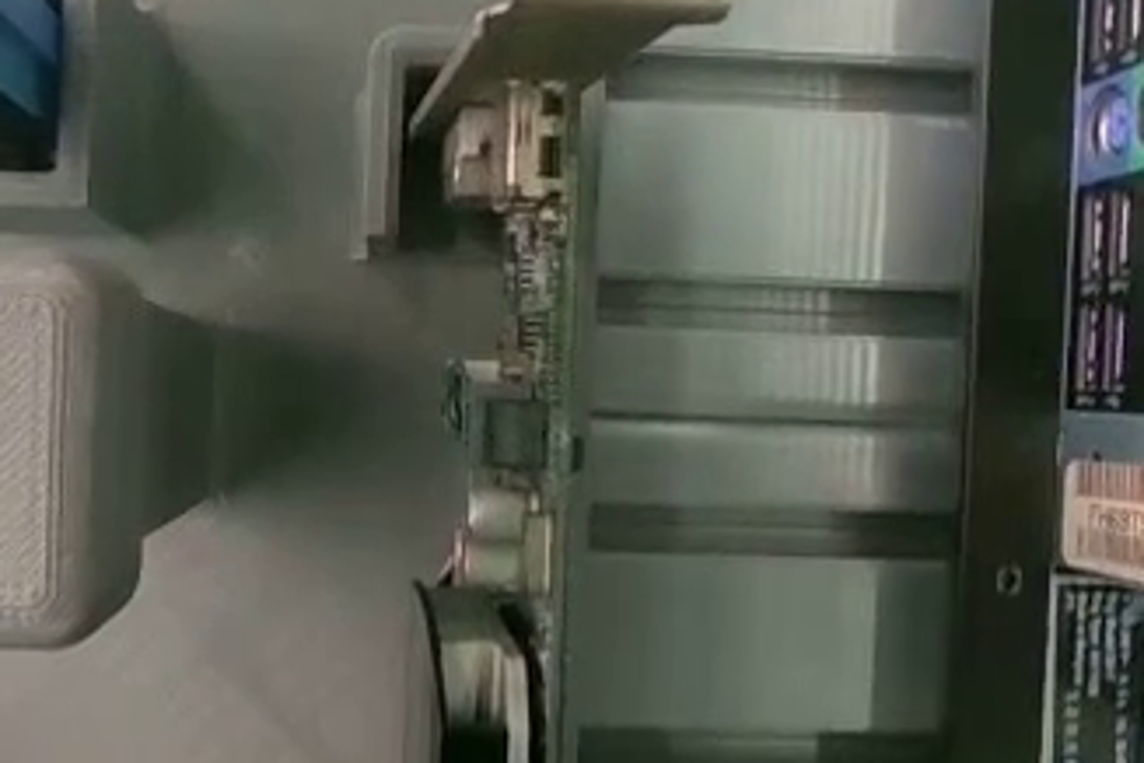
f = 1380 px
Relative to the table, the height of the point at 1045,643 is 1.9cm.
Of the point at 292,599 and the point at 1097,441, the point at 292,599 is lower.
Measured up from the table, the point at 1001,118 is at 2.0cm.
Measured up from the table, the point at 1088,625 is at 2.0cm.
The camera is 24.0cm above the table.
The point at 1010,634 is 1.8cm above the table.
